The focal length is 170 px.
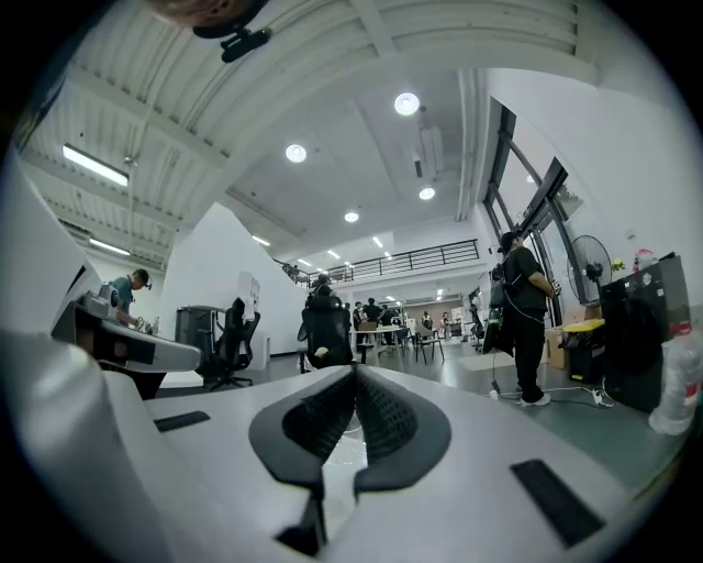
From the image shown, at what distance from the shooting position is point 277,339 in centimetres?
433.0

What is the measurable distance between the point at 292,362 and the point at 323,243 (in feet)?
20.283

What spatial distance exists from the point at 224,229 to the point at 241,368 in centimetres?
306.9

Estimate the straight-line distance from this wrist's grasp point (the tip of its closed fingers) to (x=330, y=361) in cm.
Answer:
134.0

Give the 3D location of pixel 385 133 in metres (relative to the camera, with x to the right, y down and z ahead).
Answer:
(0.798, -4.371, 3.776)

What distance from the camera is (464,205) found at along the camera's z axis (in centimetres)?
516.7

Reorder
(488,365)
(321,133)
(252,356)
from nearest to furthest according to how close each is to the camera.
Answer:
(252,356) < (488,365) < (321,133)

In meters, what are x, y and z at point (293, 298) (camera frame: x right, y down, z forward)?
(-2.166, 0.441, 5.486)

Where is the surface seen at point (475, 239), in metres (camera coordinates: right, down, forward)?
(4.577, -1.810, 5.575)

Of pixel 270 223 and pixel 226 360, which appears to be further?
pixel 270 223

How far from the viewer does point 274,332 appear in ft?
13.893

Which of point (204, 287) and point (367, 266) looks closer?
point (204, 287)

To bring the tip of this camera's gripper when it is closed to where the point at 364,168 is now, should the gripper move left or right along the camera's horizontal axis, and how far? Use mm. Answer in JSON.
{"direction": "right", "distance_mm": 244}

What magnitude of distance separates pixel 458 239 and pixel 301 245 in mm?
7741

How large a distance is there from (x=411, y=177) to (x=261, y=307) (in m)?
6.399

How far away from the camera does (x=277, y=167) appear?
15.069 ft

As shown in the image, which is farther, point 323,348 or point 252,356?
point 252,356

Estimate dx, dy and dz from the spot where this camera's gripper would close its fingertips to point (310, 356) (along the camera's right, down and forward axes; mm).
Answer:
(-383, 538, 1192)

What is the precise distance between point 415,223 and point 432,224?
2.367 feet

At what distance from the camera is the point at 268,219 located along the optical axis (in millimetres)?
6987

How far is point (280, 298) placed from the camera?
4.779m

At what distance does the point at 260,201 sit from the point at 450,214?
25.916 ft

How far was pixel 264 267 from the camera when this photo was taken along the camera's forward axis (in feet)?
13.867

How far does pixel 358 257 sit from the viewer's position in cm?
878.6

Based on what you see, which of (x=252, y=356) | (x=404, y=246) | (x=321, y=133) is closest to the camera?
(x=252, y=356)

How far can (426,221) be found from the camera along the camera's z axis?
254.24 inches

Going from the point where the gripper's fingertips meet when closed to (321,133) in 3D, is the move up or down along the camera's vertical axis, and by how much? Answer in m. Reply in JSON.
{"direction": "up", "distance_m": 4.378}
